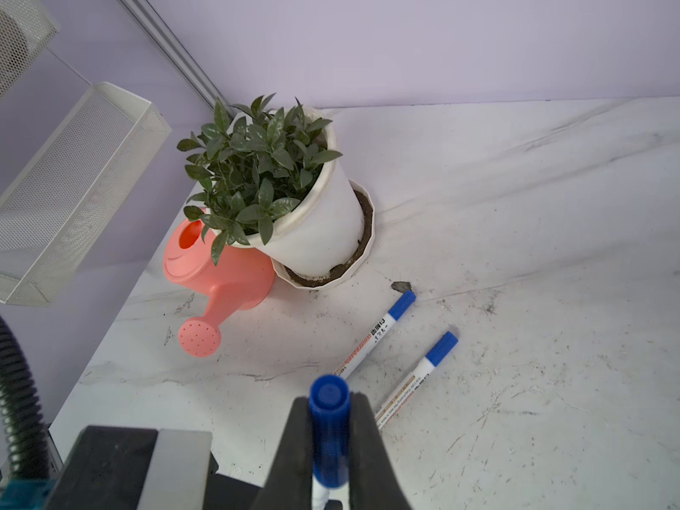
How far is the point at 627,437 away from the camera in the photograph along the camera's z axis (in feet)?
0.75

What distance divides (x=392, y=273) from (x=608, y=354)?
199 millimetres

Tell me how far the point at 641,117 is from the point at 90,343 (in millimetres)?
911

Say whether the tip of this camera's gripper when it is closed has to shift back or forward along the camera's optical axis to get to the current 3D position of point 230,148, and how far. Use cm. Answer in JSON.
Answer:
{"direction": "forward", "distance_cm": 15.7}

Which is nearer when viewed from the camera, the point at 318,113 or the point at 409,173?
the point at 318,113

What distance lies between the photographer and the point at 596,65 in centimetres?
31.3

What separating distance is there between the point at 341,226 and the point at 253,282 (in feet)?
0.49

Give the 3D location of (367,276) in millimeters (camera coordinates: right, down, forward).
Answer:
(34, 25, 363)

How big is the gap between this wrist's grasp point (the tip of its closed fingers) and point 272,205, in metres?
0.17

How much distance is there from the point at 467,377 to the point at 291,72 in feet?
1.68

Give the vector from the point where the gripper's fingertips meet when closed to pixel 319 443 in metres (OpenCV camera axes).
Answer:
(-0.002, 0.002, -0.012)

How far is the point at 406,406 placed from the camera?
0.962ft

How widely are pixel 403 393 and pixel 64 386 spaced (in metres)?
0.67

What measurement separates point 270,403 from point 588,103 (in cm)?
49.6

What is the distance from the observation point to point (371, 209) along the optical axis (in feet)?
1.27

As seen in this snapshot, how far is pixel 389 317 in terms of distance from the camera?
0.32 metres

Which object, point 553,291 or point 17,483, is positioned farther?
point 553,291

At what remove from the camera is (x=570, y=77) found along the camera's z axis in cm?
33.2

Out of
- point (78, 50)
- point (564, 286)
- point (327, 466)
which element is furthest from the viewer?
point (78, 50)

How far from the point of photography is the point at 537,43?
0.32 meters

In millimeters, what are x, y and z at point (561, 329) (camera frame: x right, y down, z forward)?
(198, 62, 268)

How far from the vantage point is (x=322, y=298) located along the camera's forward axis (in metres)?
0.38

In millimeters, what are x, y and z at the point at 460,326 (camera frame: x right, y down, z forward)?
(123, 68, 301)

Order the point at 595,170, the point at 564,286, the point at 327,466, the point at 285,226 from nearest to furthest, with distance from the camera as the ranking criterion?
1. the point at 327,466
2. the point at 285,226
3. the point at 564,286
4. the point at 595,170

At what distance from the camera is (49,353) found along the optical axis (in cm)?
51.4

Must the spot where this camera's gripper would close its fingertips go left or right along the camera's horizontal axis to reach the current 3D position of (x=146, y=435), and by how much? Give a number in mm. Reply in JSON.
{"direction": "left", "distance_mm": 67}
